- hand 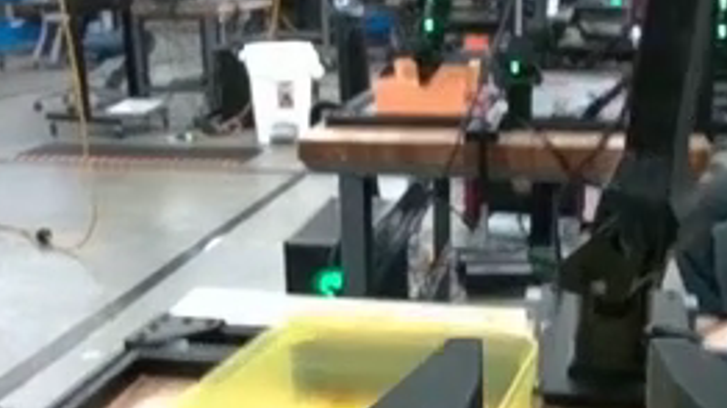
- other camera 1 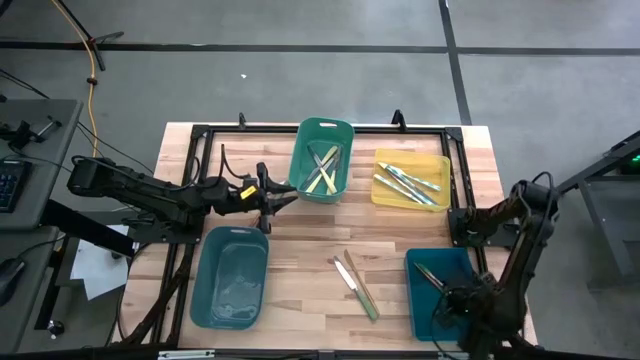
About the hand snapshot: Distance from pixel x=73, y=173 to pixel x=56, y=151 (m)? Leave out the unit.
0.49
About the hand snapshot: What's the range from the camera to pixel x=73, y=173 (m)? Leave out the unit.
5.05
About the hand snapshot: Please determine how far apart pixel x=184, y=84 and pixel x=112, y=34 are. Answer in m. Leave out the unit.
0.51
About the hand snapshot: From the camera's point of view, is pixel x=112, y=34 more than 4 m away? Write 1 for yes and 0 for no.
1
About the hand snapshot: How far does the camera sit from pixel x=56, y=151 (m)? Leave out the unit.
5.47
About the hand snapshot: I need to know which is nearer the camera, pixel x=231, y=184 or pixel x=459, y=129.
pixel x=459, y=129
